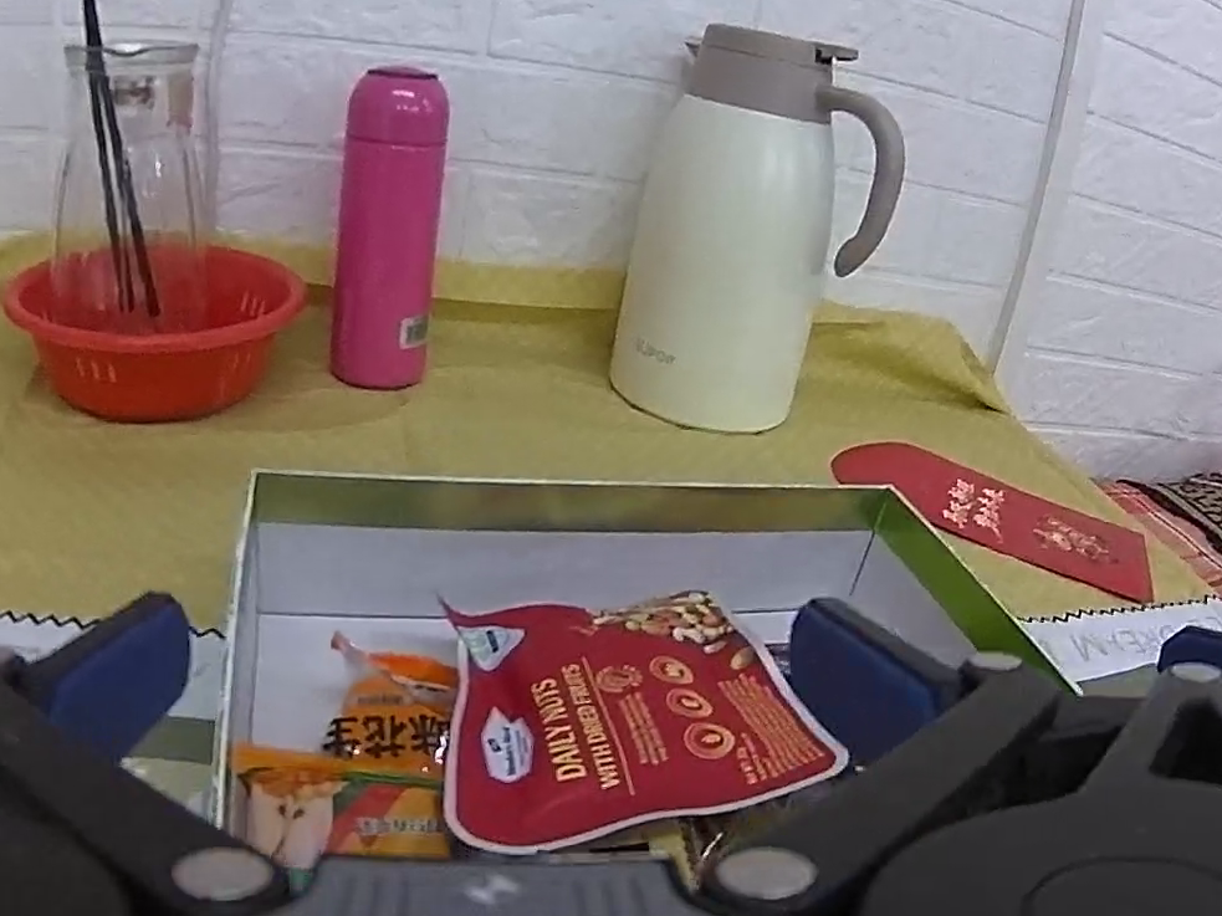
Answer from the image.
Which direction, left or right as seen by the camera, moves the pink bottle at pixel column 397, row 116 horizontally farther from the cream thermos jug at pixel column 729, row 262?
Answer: left
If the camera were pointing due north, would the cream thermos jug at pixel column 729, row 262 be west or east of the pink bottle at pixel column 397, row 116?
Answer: east
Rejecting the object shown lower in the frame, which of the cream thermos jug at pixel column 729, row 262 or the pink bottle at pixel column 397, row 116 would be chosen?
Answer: the pink bottle
